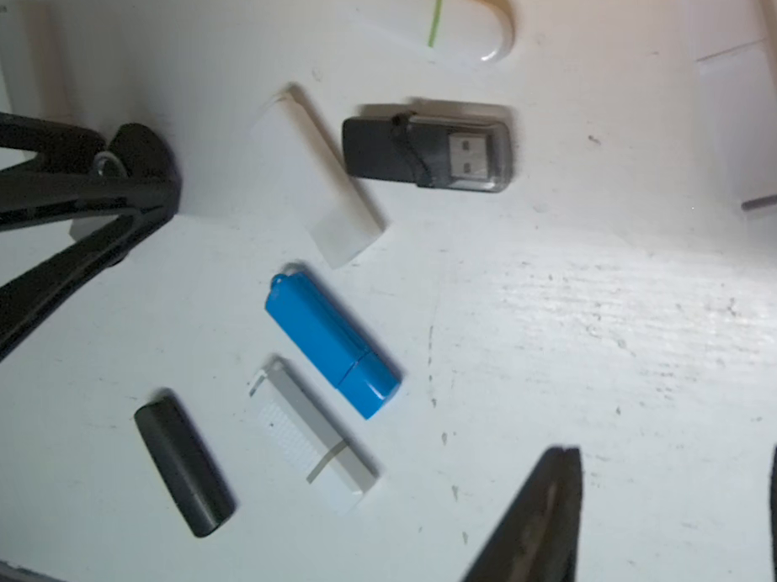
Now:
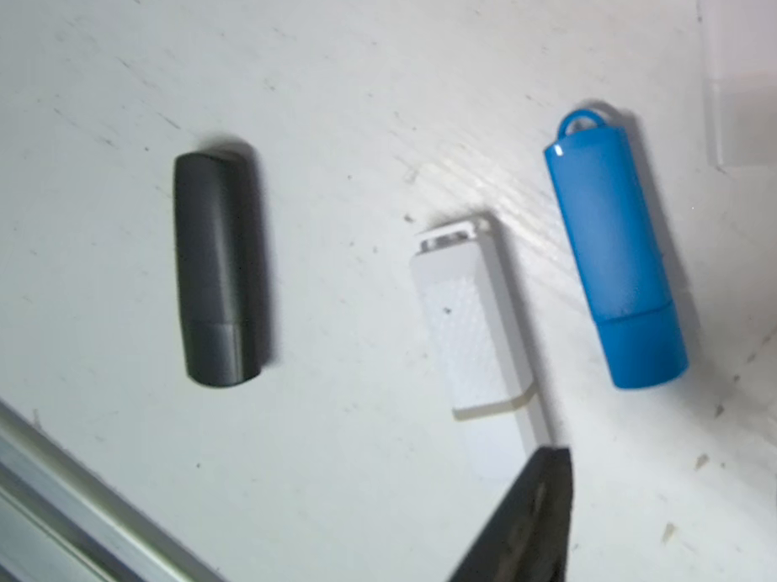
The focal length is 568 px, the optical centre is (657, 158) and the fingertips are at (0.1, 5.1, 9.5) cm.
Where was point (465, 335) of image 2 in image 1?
[286, 434]
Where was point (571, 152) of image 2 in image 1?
[275, 299]
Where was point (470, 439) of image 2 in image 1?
[320, 491]
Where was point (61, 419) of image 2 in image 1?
out of view
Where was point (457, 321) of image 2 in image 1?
[278, 428]
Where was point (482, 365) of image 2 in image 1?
[302, 445]
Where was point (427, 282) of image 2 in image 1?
[256, 413]
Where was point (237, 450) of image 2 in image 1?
[248, 569]
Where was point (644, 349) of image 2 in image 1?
[365, 387]
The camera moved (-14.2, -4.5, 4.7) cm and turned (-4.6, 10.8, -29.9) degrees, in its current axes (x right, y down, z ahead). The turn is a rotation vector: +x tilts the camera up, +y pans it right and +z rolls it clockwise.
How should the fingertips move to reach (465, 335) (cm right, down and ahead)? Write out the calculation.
Match in image 1: (286, 434)
Lens distortion: small
Corrected for the turn = (286, 434) rotated by (4.6, -10.8, 29.9) degrees = (27, 143)
Parallax in x = 27 - 465 = -438 px
Pixels from centre = 27 - 657 = -630 px
Depth = (focal length * move right - pixels from centre * move ahead) / parallax = (568 * (-14.2) - (-630) * 4.7) / (-438) = (-8065.6 - (-2961)) / (-438) = -5104.6 / (-438) = 11.7 cm
Right of the camera ≈ -4.0 cm
Down from the camera ≈ 3.4 cm
Offset = (right, down, depth) - fingertips = (-4.0, 3.4, 11.7) - (0.1, 5.1, 9.5) = (-4.1, -1.7, 2.2) cm
Between the fingers? no
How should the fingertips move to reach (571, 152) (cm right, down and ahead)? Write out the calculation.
Match in image 1: (275, 299)
Lens distortion: small
Corrected for the turn = (275, 299) rotated by (4.6, -10.8, 29.9) degrees = (88, 0)
Parallax in x = 88 - 571 = -483 px
Pixels from centre = 88 - 657 = -569 px
Depth = (focal length * move right - pixels from centre * move ahead) / parallax = (568 * (-14.2) - (-569) * 4.7) / (-483) = (-8065.6 - (-2674.3)) / (-483) = -5391.3 / (-483) = 11.2 cm
Right of the camera = (x - centre x) * depth / focal length = (571 - 657) * 11.2 / 568 = -1.7 cm
Down from the camera = (y - centre y) * depth / focal length = (152 - 158) * 11.2 / 568 = -0.1 cm
Offset = (right, down, depth) - fingertips = (-1.7, -0.1, 11.2) - (0.1, 5.1, 9.5) = (-1.8, -5.2, 1.7) cm
Between the fingers? no
